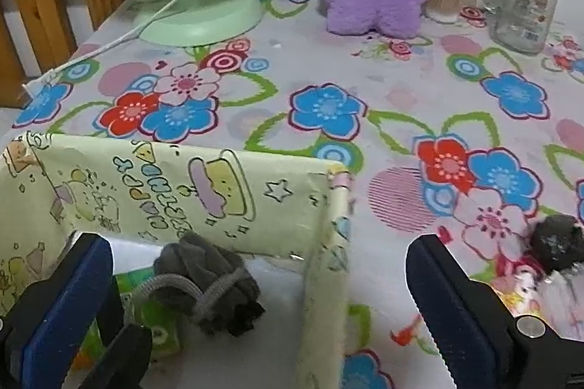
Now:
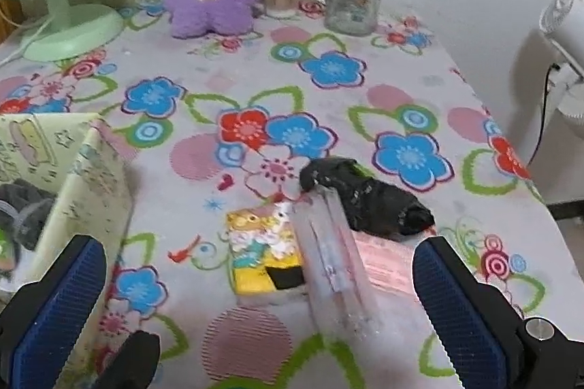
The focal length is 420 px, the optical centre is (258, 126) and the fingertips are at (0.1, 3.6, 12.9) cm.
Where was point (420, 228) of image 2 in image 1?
out of view
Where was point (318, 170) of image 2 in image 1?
[556, 235]
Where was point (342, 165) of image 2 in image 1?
[577, 230]
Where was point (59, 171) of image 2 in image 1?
[255, 228]
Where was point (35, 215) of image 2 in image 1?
[230, 296]
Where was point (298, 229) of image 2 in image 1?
[548, 311]
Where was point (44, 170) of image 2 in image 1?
[231, 224]
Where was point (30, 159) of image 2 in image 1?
[212, 208]
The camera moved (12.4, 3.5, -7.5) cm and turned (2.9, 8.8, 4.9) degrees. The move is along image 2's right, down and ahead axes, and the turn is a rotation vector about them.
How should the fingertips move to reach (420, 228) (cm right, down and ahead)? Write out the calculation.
Same point in image 1: out of view, so can't triangulate
Estimated depth ~ 28.0 cm
Right of the camera ~ 11.7 cm
Down from the camera ~ 7.3 cm
From the fingertips = (right, down, depth) - fingertips = (11.7, 7.3, 28.0) - (0.1, 3.6, 12.9) = (11.6, 3.7, 15.1) cm
Between the fingers? no
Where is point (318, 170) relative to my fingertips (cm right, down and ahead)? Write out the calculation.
Same point in image 1: (556, 235)
Lens distortion: too large to triangulate
Estimated depth ~ 32.6 cm
Right of the camera = (x - centre x) * depth / focal length = (318 - 258) * 32.6 / 420 = 4.7 cm
Down from the camera = (y - centre y) * depth / focal length = (170 - 126) * 32.6 / 420 = 3.4 cm
From the fingertips = (right, down, depth) - fingertips = (4.7, 3.4, 32.6) - (0.1, 3.6, 12.9) = (4.6, -0.2, 19.7) cm
Between the fingers? no
